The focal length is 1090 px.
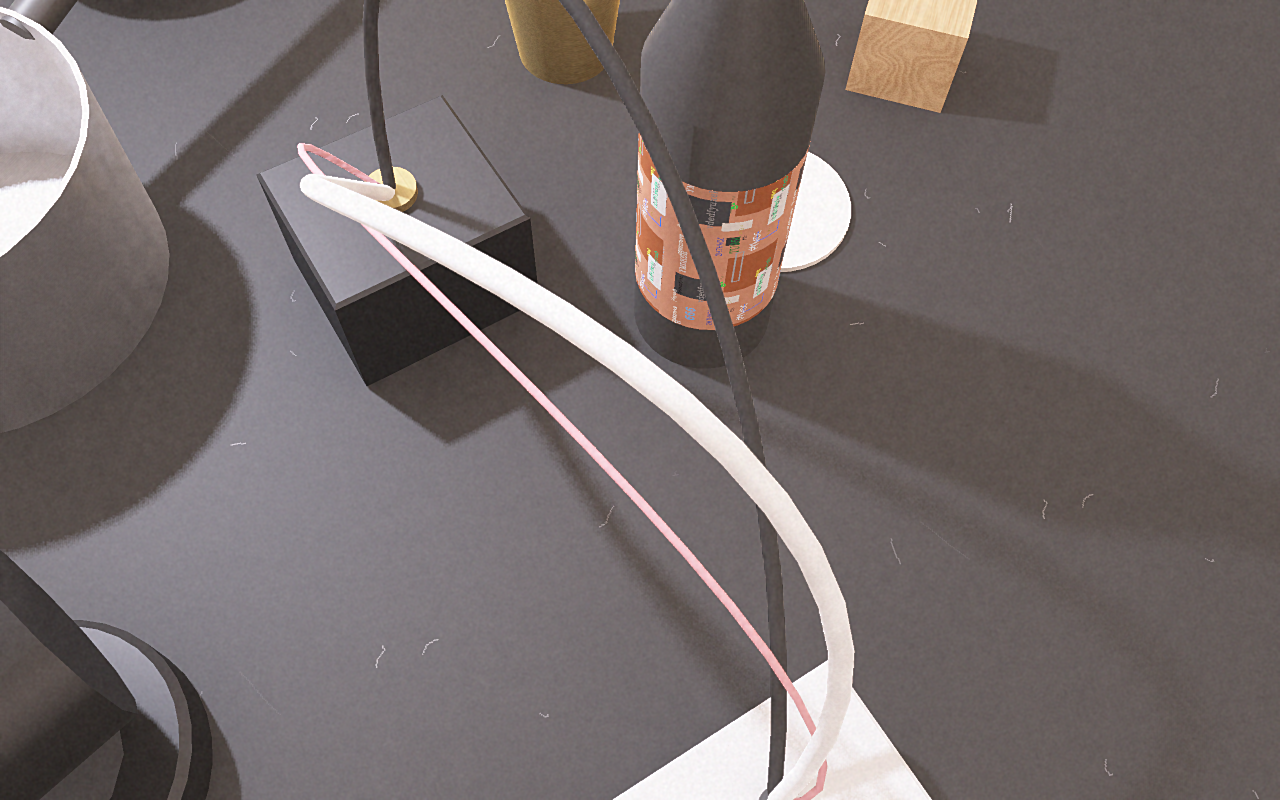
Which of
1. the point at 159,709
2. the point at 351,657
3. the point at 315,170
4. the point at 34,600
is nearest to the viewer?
the point at 34,600

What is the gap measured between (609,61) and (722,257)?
0.532ft

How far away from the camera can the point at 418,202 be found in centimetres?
54.5

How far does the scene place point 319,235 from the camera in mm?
534

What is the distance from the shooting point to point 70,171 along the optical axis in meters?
0.504

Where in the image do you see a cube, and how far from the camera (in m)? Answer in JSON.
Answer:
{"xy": [910, 50], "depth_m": 0.650}

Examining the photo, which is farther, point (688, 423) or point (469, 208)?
point (469, 208)

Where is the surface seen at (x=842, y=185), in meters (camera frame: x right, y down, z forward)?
(0.121, -0.128, 0.650)

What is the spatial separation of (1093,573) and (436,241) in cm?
39.9

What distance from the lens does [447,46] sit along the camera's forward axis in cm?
70.3

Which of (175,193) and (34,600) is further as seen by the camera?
(175,193)

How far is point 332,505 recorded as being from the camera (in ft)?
1.808

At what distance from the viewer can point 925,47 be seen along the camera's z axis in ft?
2.117

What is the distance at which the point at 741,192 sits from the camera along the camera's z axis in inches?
18.18

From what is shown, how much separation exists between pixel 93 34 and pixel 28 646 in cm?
49.8

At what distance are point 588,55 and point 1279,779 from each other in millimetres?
532

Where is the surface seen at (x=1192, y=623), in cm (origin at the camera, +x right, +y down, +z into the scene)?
(27.0, 10.9, 53.1)

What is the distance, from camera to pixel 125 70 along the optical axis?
2.257 feet
